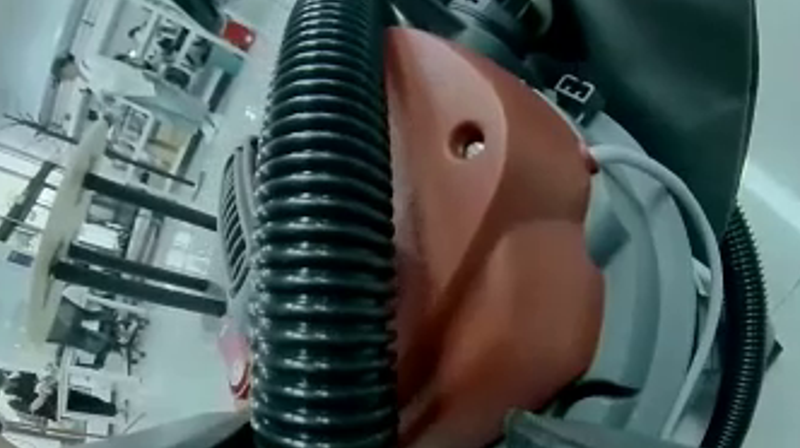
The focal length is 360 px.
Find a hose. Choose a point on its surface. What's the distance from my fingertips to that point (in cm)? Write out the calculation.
Where the fingertips would meet: at (353, 412), depth ≈ 10.7 cm
Hose: at (324, 290), depth ≈ 9.2 cm
Forward = object depth - fingertip depth = 9.2 - 10.7 = -1.5 cm
Right of the fingertips ≈ -0.6 cm
Down from the fingertips ≈ -4.0 cm
Distance = sqrt(forward^2 + right^2 + down^2) = sqrt((-1.5)^2 + (-0.6)^2 + (-4.0)^2) = 4.3 cm
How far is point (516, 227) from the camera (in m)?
0.11
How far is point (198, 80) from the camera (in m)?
3.38
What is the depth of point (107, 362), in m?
2.96
